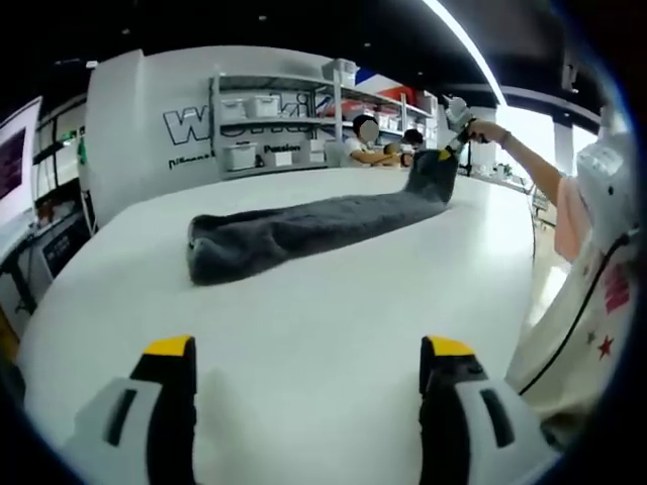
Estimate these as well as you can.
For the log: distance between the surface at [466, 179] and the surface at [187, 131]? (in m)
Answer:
2.81
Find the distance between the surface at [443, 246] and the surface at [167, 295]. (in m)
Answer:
0.38
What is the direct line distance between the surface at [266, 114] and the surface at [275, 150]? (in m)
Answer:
0.61
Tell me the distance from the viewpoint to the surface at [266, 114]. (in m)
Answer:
1.97
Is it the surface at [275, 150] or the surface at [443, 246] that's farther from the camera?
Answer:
surface at [275, 150]
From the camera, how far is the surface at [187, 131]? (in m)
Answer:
1.87
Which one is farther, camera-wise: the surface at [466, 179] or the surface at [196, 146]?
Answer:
surface at [196, 146]
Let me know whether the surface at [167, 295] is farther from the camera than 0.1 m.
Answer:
Yes.
